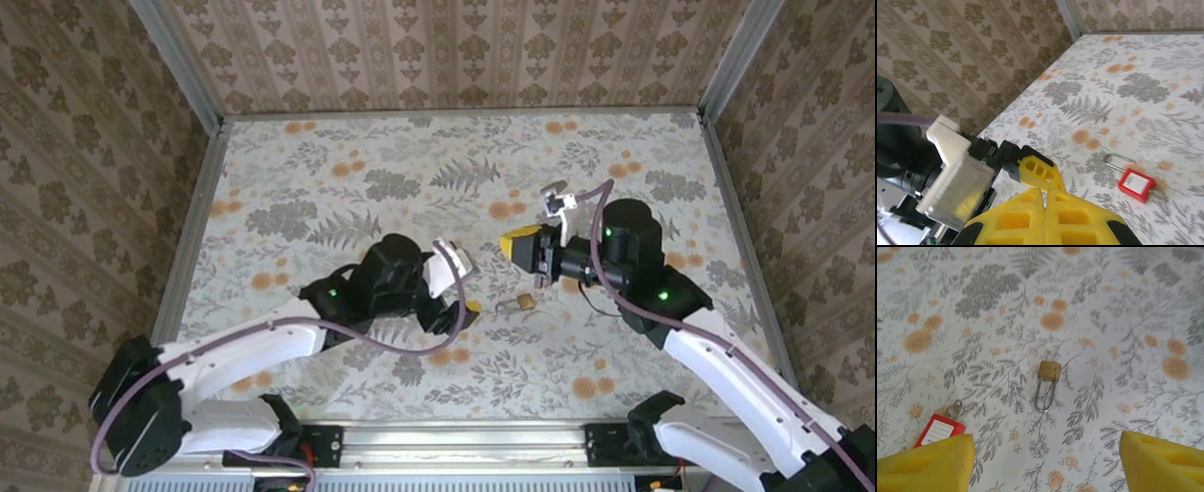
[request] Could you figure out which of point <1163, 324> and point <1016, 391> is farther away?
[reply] Point <1163, 324> is more distant.
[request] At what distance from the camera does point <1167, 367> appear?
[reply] Its depth is about 29.3 centimeters.
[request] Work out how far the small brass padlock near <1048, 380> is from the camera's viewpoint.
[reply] 28.2 centimeters, roughly.
